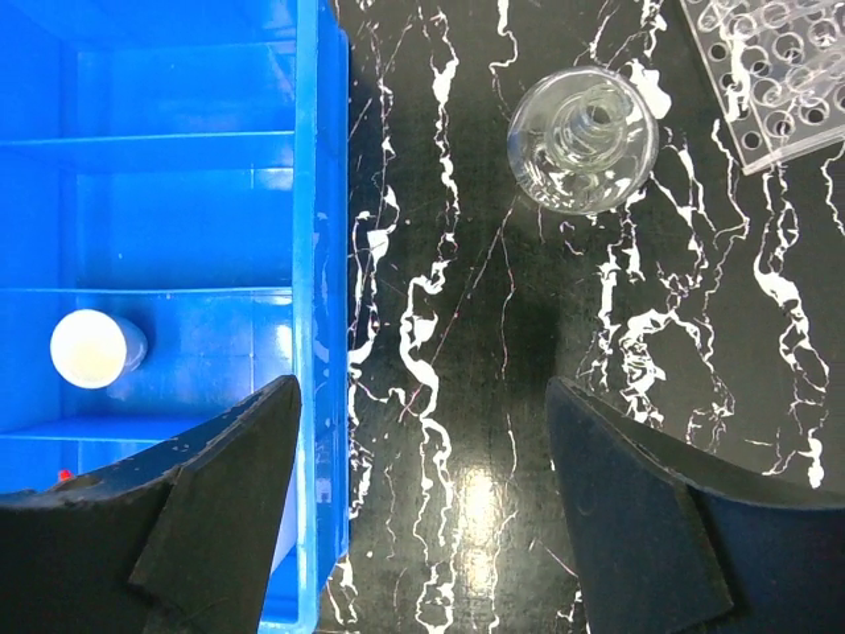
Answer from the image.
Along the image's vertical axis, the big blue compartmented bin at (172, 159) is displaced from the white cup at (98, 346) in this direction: up.
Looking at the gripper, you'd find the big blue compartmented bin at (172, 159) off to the left in this shot.
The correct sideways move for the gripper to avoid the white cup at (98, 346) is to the right.
